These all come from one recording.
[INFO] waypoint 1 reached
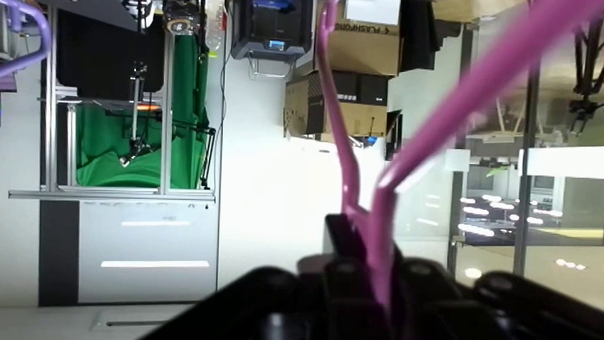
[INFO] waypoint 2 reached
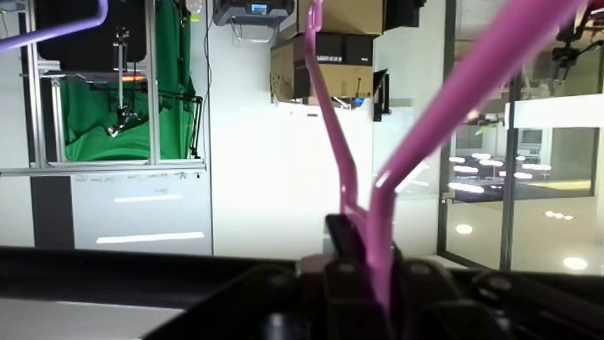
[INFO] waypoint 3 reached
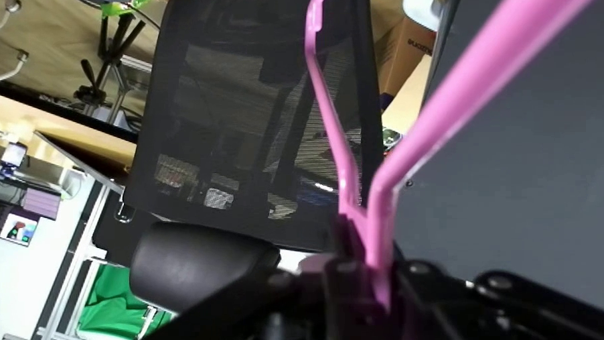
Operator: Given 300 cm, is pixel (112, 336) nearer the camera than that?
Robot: No.
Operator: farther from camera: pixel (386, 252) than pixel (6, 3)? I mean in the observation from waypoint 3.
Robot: No.
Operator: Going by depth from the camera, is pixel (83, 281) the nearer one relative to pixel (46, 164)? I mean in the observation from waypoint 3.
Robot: Yes.
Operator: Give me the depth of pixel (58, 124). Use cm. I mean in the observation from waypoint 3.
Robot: It's 137 cm away.
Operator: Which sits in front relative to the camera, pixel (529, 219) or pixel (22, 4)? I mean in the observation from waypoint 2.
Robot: Pixel (22, 4) sits closer.
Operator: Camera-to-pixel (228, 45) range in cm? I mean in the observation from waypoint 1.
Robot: Roughly 405 cm from the viewpoint.
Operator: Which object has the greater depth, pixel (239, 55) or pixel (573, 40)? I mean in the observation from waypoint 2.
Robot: Looks like pixel (239, 55).
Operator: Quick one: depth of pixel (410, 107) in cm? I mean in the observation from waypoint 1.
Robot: Somewhere near 457 cm.
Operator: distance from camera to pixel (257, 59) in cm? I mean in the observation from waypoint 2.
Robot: 420 cm, roughly.
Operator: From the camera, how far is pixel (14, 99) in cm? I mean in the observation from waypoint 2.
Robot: 369 cm from the camera.
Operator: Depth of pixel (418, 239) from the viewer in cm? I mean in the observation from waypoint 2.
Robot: Roughly 495 cm.
